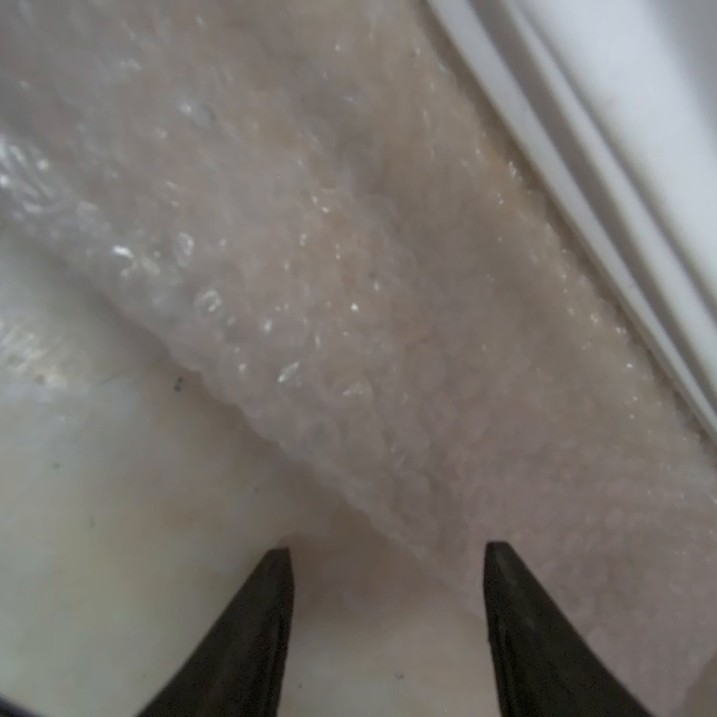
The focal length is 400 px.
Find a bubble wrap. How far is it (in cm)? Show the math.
Position in the image: (262, 162)
Edge pixels: (216, 394), (475, 91)
Apparent size = √((475 - 216)² + (394 - 91)²) = 399 px
Real size ≈ 9.1 cm
Depth = focal length · real size / apparent size = 400 · 9.1 / 399 = 9.1 cm
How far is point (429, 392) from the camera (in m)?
0.104
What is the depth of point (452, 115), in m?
0.097
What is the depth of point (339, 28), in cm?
8.7
